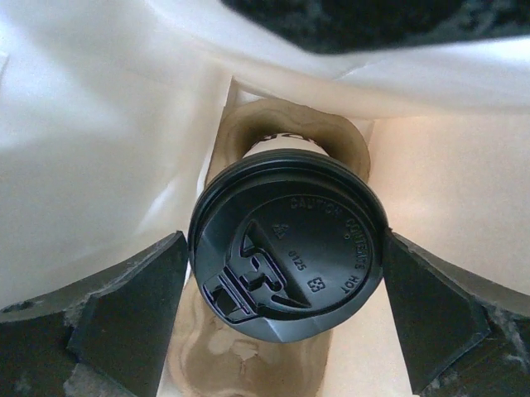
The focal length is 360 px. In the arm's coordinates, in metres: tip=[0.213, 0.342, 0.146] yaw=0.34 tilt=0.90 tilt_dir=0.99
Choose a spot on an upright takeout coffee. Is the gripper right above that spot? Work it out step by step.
Upright takeout coffee: at (289, 265)
Going straight down, the gripper lands at: (283, 239)
Error right in the picture ≈ -0.009 m
Error up in the picture ≈ -0.003 m
Picture right, in the arm's axes = (cos(yaw), sin(yaw)) = (cos(0.34), sin(0.34)) = (0.943, 0.333)
Picture up, in the arm's axes = (-sin(yaw), cos(yaw)) = (-0.333, 0.943)
Move = error right × picture right + error up × picture up = -0.009 × (0.943, 0.333) + (-0.003) × (-0.333, 0.943) = (-0.007, -0.006) m
Goal = tip + move = (0.213, 0.342) + (-0.007, -0.006) = (0.206, 0.336) m
Distance to move = √((-0.007)² + (-0.006)²) = 0.009 m
Lined up (within 0.02 m)? 0.009 < 0.02, so yes
